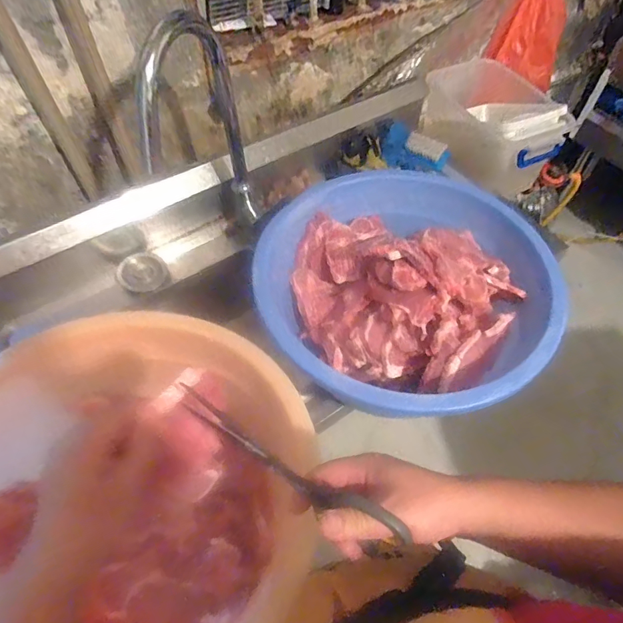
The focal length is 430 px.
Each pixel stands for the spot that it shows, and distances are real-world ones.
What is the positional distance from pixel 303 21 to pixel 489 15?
524 millimetres

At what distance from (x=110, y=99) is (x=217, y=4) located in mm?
268

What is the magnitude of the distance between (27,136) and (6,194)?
0.10 meters

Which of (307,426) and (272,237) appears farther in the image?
(272,237)

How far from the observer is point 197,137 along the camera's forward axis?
2.865ft

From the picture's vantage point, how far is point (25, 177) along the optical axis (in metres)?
0.75

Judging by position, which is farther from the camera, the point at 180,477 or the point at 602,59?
the point at 602,59

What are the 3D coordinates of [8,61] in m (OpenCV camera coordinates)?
(-0.405, -0.333, 0.644)

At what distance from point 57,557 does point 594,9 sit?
1839 millimetres

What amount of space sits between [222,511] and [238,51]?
766 millimetres

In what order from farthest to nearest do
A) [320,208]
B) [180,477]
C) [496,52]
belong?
[496,52] → [320,208] → [180,477]

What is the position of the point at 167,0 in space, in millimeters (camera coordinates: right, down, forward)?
(-211, -462, 706)

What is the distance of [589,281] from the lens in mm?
1932

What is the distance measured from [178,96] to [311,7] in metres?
0.31

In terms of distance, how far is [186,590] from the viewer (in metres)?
0.48

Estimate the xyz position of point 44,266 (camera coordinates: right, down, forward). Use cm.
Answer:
(-42.7, -6.9, 73.9)

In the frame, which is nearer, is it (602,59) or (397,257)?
(397,257)

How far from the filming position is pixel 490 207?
658 millimetres

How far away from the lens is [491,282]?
61.4cm

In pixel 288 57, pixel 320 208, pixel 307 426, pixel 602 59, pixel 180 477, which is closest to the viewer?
pixel 307 426

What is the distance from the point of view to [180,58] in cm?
76.8

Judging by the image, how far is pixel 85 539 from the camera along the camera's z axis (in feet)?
1.67

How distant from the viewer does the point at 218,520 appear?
518 millimetres
